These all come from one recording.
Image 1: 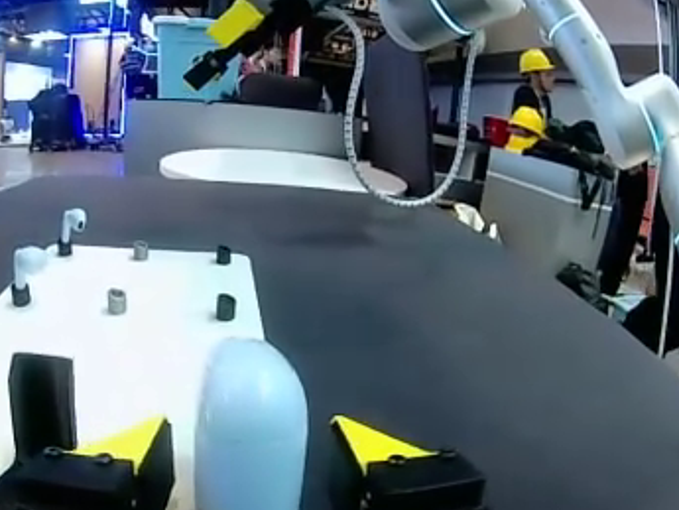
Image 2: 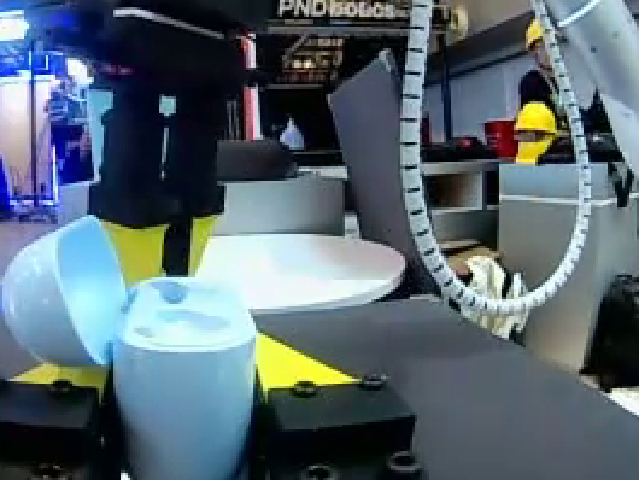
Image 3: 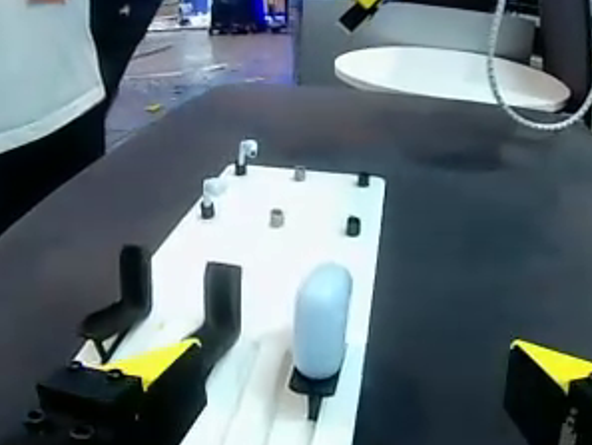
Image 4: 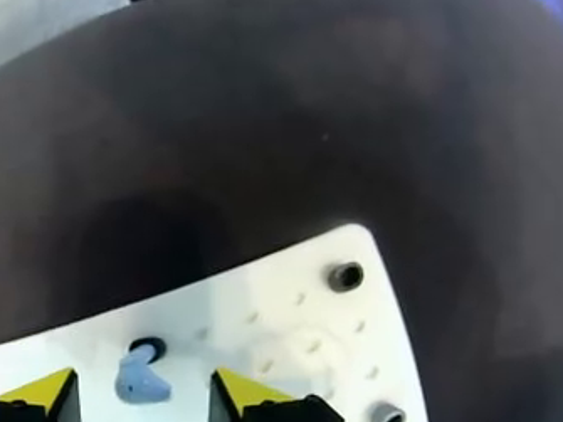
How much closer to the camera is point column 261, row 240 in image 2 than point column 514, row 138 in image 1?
0.717 m.
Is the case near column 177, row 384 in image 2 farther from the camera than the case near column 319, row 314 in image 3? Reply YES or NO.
NO.
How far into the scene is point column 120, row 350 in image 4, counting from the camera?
0.118 m.
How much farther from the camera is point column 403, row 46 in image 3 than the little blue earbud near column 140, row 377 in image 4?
1.242 m.
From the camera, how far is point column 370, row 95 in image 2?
1.171 m.
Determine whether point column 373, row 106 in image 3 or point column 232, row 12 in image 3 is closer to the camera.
Point column 373, row 106 in image 3.
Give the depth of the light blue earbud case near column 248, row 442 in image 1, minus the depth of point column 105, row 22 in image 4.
-0.113 m.
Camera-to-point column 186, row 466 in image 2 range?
0.100 m.
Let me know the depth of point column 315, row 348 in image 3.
0.171 m.
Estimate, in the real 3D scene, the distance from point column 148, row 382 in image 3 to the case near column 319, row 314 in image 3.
0.091 m.
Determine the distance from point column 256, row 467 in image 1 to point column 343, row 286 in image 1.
0.233 m.
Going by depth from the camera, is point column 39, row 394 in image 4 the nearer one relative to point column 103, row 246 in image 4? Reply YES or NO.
YES.
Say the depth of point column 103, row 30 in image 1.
4.822 m.
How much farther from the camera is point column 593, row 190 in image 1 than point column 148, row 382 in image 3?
1.772 m.
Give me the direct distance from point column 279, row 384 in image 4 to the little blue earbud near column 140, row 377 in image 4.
0.053 m.
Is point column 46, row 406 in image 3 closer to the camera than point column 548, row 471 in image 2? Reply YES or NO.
YES.
